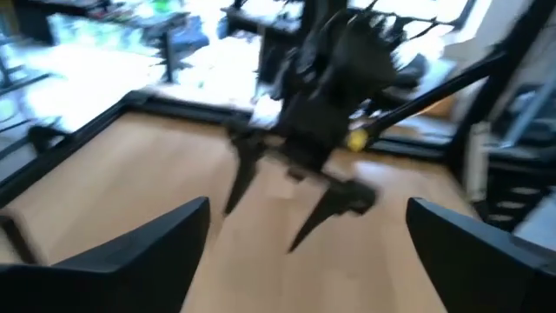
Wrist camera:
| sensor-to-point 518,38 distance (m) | 0.460 |
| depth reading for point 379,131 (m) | 0.582 |
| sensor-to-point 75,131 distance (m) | 0.490 |
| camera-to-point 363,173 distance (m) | 0.544 |
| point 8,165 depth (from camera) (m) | 0.414 |
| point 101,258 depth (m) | 0.061 |
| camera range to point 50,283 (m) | 0.042 |
